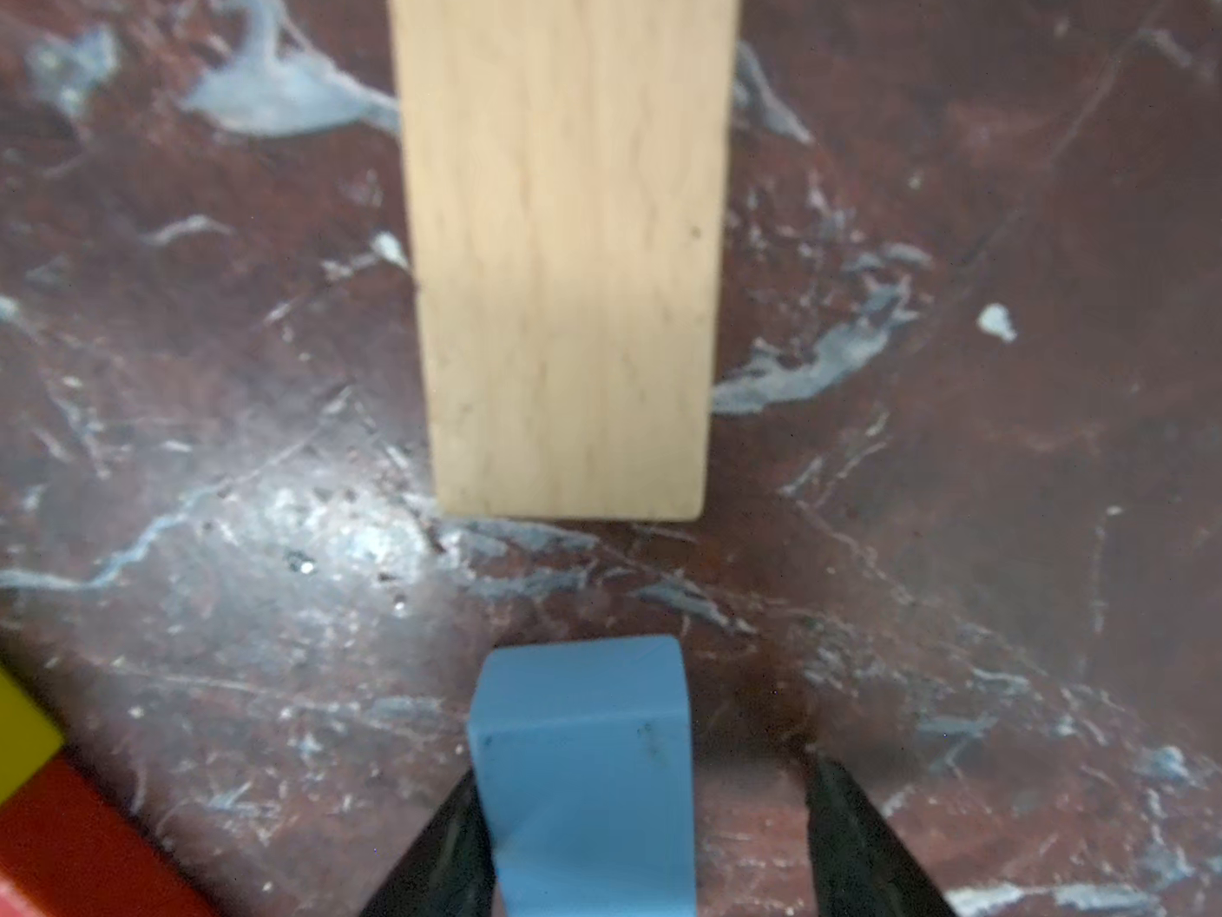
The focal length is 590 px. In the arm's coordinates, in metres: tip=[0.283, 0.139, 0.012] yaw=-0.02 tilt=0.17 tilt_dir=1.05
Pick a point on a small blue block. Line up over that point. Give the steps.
Small blue block: pixel (582, 812)
Going straight down, the gripper lands at: (655, 789)
Offset right in the image ≈ -0.011 m
Offset up in the image ≈ 0.010 m, after correcting for the viewing angle (in raw pixels, the point is below the landing spot)
Image right, in the arm's axes = (cos(yaw), sin(yaw)) = (cos(-0.02), sin(-0.02)) = (1.000, -0.020)
Image up, in the arm's axes = (-sin(yaw), cos(yaw)) = (0.020, 1.000)
Move = offset right * image right + offset up * image up = -0.011 * (1.000, -0.020) + 0.010 * (0.020, 1.000) = (-0.011, 0.010) m
Target = tip + move = (0.283, 0.139) + (-0.011, 0.010) = (0.272, 0.149) m
Length of the move = sqrt((-0.011)^2 + 0.010^2) = 0.015 m
Lined up before moving (within 0.02 m)? 0.015 < 0.02, so yes
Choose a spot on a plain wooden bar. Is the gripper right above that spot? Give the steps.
Plain wooden bar: pixel (561, 213)
Going straight down, the gripper lands at: (655, 789)
Offset right in the image ≈ -0.011 m
Offset up in the image ≈ 0.081 m
Image right, in the arm's axes = (cos(yaw), sin(yaw)) = (cos(-0.02), sin(-0.02)) = (1.000, -0.020)
Image up, in the arm's axes = (-sin(yaw), cos(yaw)) = (0.020, 1.000)
Move = offset right * image right + offset up * image up = -0.011 * (1.000, -0.020) + 0.081 * (0.020, 1.000) = (-0.009, 0.081) m
Target = tip + move = (0.283, 0.139) + (-0.009, 0.081) = (0.274, 0.220) m
Length of the move = sqrt((-0.009)^2 + 0.081^2) = 0.081 m
Lined up (within 0.02 m)? 0.081 >= 0.02, so no
